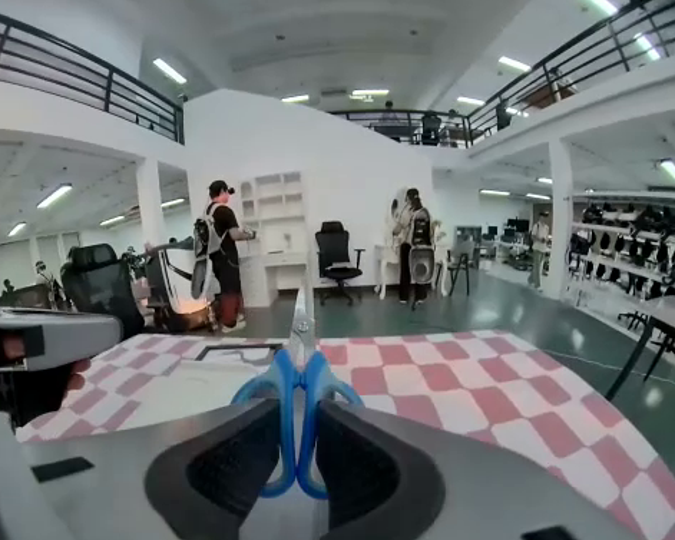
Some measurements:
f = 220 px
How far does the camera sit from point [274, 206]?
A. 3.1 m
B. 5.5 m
A

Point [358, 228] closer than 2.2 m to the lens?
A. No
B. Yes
A

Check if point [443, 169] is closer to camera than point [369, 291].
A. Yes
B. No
B

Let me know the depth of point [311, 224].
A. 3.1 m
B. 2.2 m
A

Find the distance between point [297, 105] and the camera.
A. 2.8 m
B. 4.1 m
A

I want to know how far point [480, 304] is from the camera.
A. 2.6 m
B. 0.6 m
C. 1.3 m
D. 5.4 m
A

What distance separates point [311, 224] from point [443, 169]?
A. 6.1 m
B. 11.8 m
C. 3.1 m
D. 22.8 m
C

